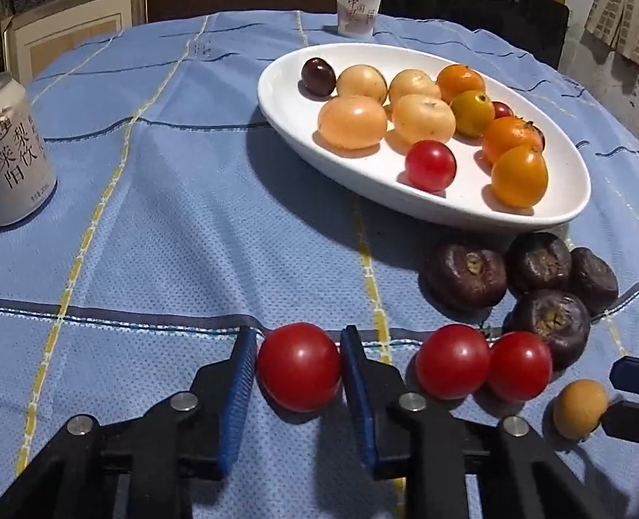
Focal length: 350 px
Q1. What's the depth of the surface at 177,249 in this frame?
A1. about 159 millimeters

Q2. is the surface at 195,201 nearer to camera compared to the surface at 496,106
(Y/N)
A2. Y

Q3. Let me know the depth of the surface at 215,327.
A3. about 136 millimeters

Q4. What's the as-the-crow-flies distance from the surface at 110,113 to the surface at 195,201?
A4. about 165 millimeters

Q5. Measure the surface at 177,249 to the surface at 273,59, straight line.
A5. about 292 millimeters

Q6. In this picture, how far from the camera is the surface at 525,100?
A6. about 267 millimeters

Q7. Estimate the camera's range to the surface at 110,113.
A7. about 248 millimeters

